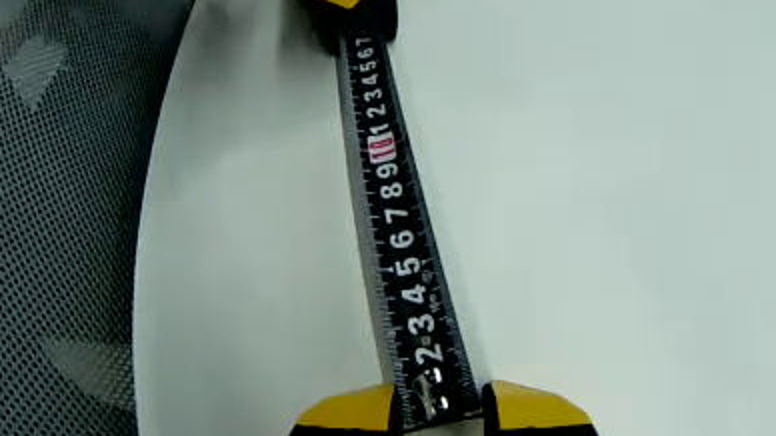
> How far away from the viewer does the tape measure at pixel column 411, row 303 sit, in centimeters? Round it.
The tape measure at pixel column 411, row 303 has a depth from the camera of 13 cm.
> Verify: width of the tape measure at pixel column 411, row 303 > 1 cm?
yes
